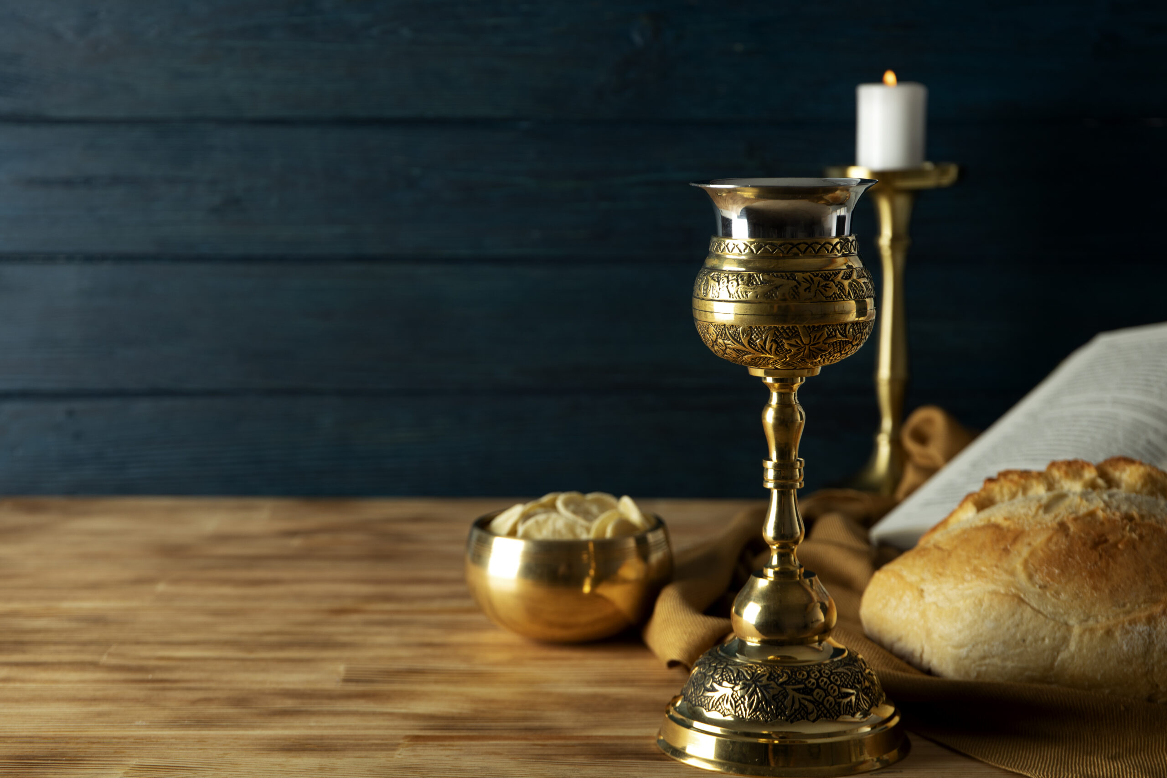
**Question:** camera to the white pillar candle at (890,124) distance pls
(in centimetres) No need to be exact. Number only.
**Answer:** 113

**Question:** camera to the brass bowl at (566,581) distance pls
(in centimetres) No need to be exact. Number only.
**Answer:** 83

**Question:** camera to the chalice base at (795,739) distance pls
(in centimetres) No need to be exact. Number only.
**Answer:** 71

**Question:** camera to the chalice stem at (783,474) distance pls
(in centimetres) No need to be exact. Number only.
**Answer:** 73

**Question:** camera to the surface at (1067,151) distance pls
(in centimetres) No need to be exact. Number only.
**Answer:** 130

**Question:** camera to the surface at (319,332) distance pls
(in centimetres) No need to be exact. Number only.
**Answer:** 135

